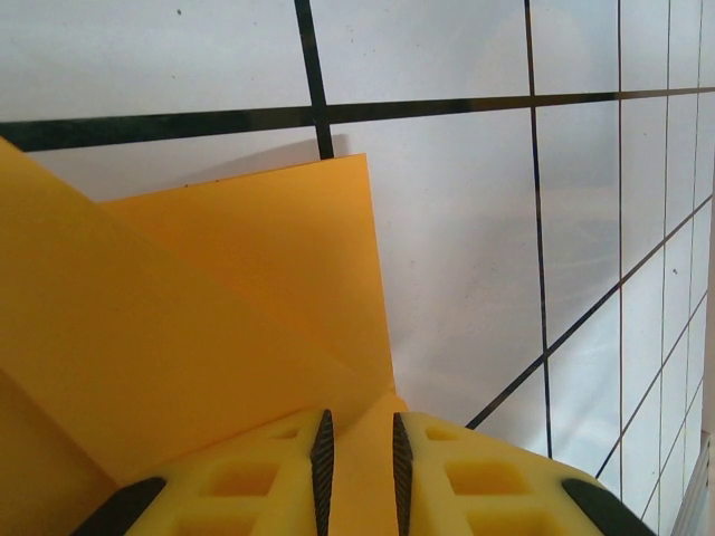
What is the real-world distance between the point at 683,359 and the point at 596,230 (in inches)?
10.84

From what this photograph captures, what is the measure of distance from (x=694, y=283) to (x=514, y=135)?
0.369 m

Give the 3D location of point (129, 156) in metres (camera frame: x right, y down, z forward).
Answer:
(-0.035, -0.018, 0.068)

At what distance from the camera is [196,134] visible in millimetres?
75

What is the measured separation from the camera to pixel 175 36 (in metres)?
0.071

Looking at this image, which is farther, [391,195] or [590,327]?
[590,327]

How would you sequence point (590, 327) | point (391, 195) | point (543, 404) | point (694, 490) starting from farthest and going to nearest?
point (694, 490), point (590, 327), point (543, 404), point (391, 195)

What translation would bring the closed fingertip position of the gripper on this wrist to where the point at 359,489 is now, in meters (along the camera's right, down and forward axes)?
(-0.001, 0.018, 0.011)

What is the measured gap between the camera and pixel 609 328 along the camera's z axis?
0.239 meters

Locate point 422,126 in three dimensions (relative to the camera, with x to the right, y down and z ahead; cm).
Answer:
(1.8, -3.8, 11.6)

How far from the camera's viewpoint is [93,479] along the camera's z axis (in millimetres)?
64

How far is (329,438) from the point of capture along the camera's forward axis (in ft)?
0.287

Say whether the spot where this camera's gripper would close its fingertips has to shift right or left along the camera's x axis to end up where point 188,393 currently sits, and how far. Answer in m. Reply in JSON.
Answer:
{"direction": "left", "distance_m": 0.029}

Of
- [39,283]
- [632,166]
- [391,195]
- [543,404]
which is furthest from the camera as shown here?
[632,166]

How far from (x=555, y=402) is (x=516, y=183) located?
10.3 cm

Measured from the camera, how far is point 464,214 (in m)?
0.132

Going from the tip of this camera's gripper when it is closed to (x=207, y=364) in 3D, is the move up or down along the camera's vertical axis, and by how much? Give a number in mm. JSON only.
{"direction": "up", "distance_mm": 18}

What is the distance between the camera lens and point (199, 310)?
0.238 ft

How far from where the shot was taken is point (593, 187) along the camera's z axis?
0.206 metres

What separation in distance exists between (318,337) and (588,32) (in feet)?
0.606

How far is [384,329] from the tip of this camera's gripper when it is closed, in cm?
2.4

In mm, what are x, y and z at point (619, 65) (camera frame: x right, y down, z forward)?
(131, -102, 218)

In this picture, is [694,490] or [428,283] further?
[694,490]

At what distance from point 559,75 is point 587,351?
0.424 ft

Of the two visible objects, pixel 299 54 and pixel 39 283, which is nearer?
pixel 39 283

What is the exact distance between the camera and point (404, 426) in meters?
0.082

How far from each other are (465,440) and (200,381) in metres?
0.046
